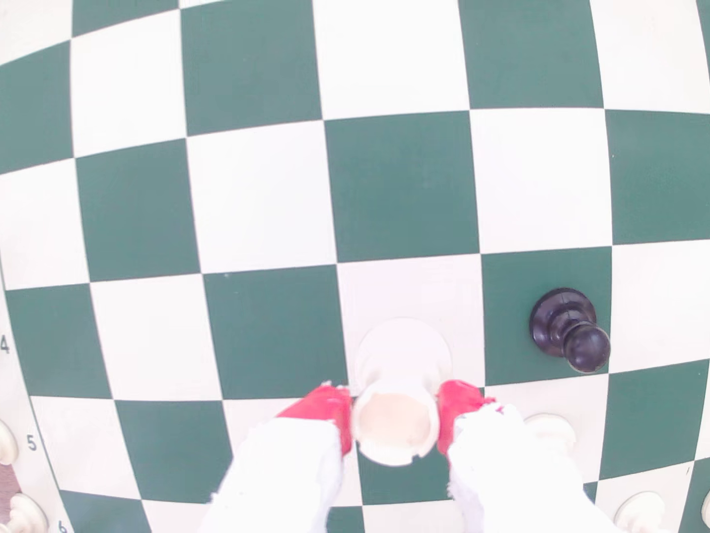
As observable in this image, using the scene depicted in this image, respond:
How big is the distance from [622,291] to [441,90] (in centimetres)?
7.5

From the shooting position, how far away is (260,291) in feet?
0.532

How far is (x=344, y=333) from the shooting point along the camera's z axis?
6.43 inches

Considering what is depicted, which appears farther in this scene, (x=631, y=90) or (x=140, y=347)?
(x=140, y=347)

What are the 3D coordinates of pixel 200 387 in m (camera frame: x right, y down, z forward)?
(-0.045, 0.035, 0.169)

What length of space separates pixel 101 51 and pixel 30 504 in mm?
163

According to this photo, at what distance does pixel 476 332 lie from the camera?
0.161 metres

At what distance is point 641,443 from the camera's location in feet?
0.541

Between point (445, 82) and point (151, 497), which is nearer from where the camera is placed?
point (445, 82)

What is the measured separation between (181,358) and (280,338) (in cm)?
3.1

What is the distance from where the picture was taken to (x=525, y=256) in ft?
0.512

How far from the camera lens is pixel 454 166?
0.153 metres

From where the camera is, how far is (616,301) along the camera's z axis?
0.515ft

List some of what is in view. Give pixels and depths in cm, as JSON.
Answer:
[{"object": "black pawn", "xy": [568, 330], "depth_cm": 13.9}]

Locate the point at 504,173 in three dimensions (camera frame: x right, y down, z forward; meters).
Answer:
(0.038, -0.024, 0.152)

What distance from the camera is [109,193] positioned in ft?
0.522

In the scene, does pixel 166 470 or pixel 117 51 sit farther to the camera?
pixel 166 470

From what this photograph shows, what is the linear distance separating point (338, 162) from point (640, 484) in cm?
13.8
